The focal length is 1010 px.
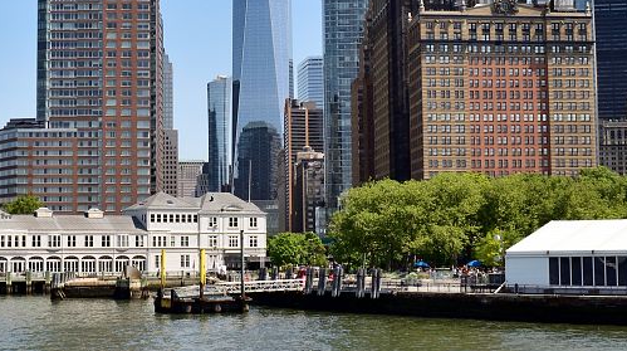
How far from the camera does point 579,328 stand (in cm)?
8083

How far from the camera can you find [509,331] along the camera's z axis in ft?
262

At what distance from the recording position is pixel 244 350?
6914cm

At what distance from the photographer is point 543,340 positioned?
72550mm

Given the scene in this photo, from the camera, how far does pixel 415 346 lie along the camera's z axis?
7005cm

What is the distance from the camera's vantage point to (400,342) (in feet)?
239
